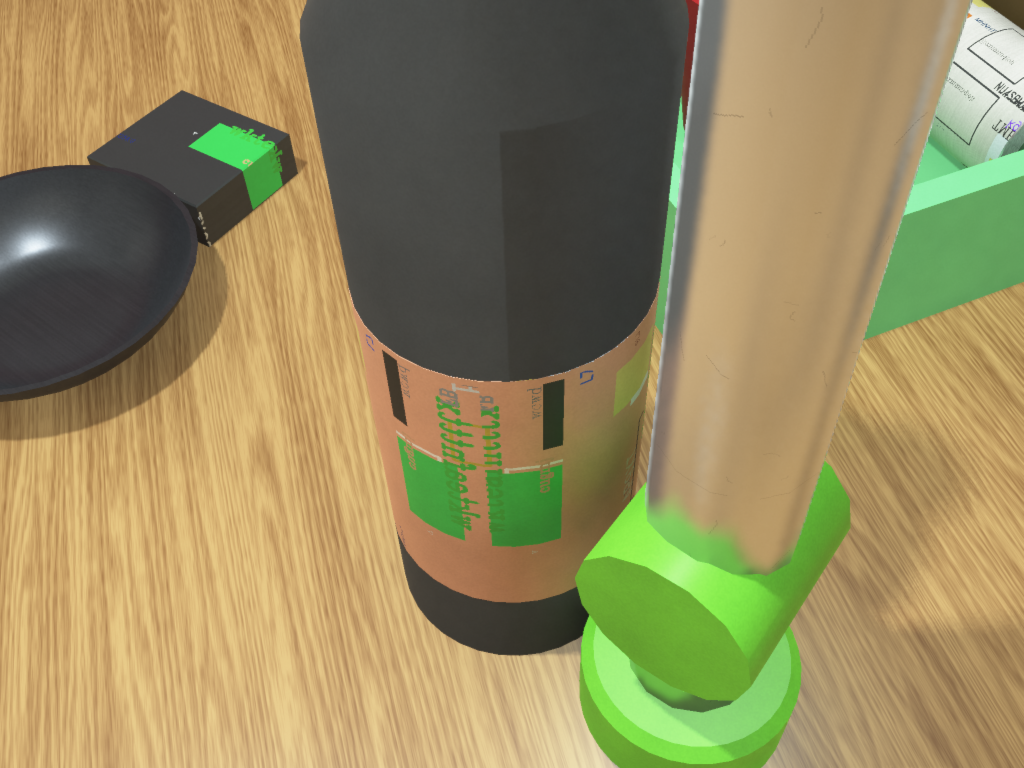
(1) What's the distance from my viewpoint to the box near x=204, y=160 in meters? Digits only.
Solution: 0.539
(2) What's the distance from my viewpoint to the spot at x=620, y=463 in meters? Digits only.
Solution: 0.324
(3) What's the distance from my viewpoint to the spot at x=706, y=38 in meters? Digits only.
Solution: 0.173
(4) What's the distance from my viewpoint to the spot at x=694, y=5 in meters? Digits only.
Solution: 0.506
